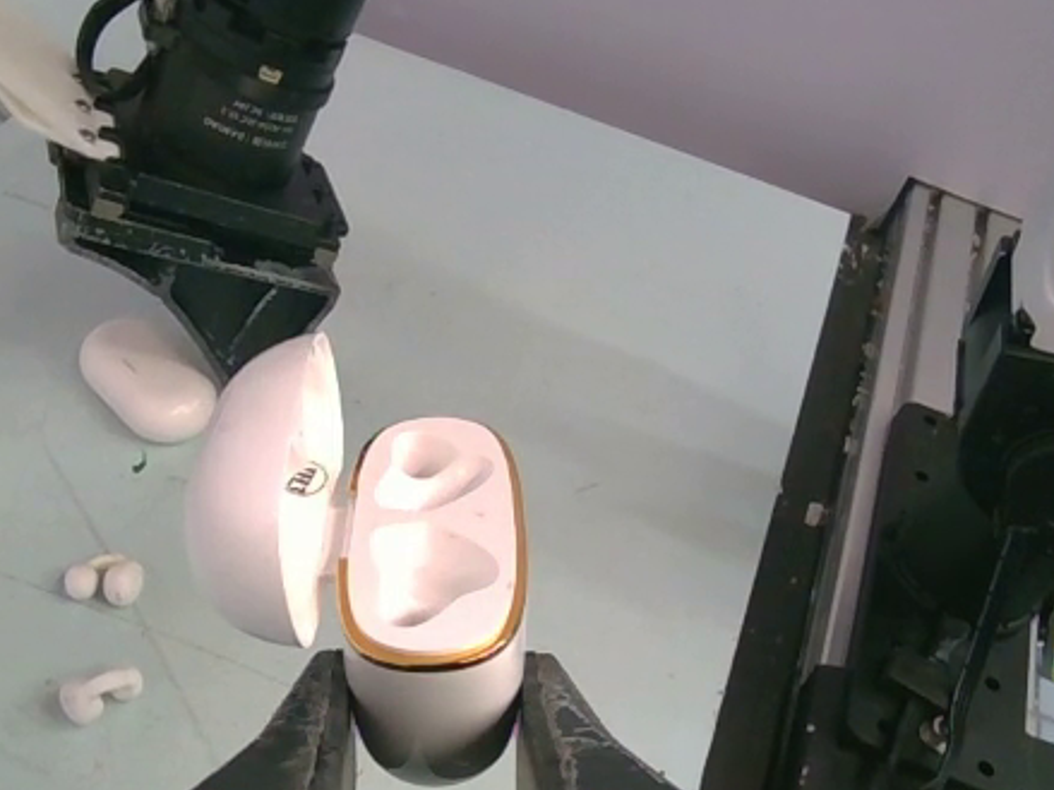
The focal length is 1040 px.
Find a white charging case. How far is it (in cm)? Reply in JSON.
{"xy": [416, 529], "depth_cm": 12.8}
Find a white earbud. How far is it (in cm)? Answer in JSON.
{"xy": [121, 680], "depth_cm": 34.7}
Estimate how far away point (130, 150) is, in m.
0.341
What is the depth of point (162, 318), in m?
0.470
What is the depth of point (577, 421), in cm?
47.4
